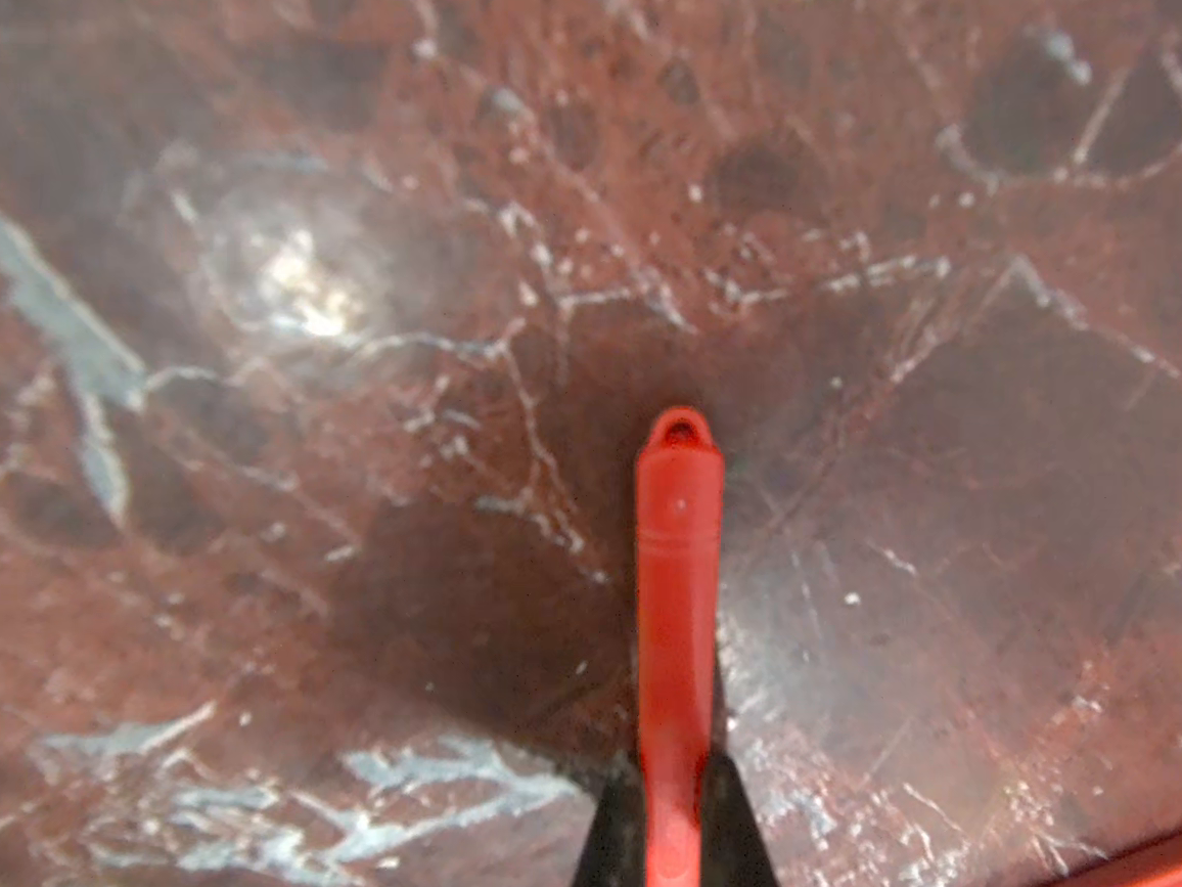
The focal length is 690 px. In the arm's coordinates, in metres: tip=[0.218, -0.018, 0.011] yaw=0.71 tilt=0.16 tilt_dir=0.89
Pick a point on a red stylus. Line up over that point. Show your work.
Red stylus: at (682, 470)
Spot straight below the gripper: (670, 778)
Error right in the picture ≈ 0.001 m
Error up in the picture ≈ 0.048 m
Picture right, in the arm's axes = (cos(yaw), sin(yaw)) = (cos(0.71), sin(0.71)) = (0.758, 0.652)
Picture up, in the arm's axes = (-sin(yaw), cos(yaw)) = (-0.652, 0.758)
Move = error right · picture right + error up · picture up = 0.001 · (0.758, 0.652) + 0.048 · (-0.652, 0.758) = (-0.031, 0.037) m
Goal = tip + move = (0.218, -0.018) + (-0.031, 0.037) = (0.187, 0.019) m
Length of the move = √((-0.031)² + 0.037²) = 0.048 m
Lined up before moving (within 0.02 m)? 0.048 ≥ 0.02, so no
